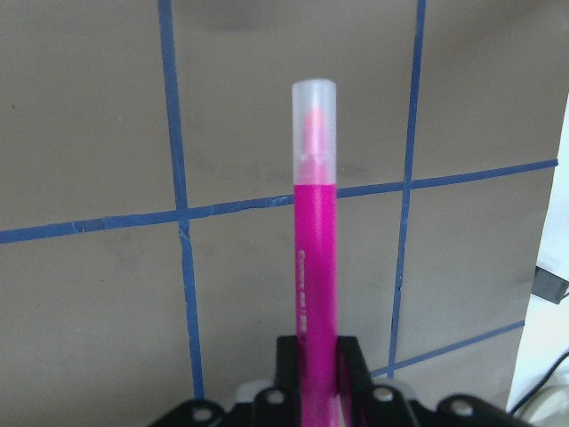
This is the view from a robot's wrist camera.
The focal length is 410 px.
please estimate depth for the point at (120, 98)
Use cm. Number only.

31.1

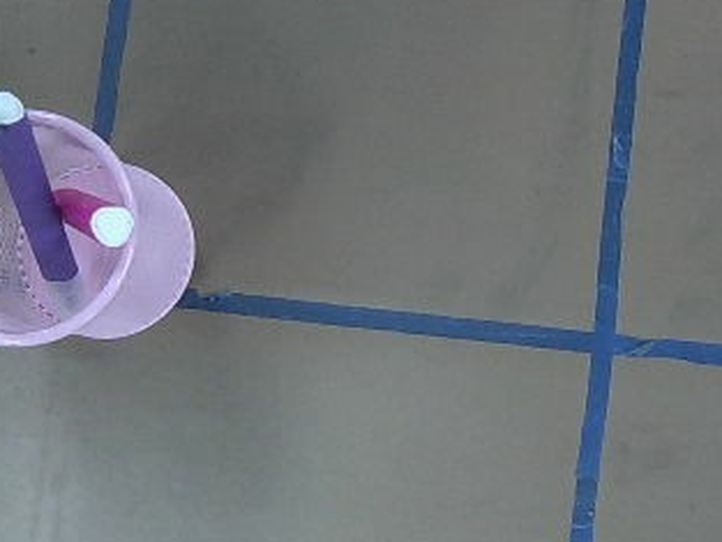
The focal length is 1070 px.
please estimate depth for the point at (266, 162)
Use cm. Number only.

51.1

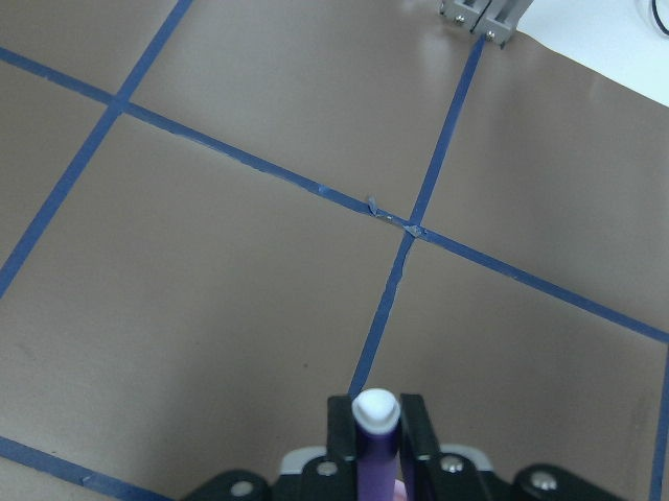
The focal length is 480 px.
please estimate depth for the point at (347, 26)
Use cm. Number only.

42.9

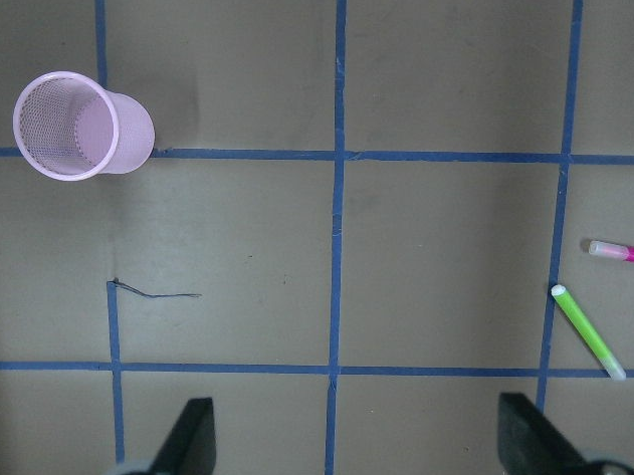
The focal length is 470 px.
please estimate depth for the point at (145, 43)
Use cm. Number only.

47.3

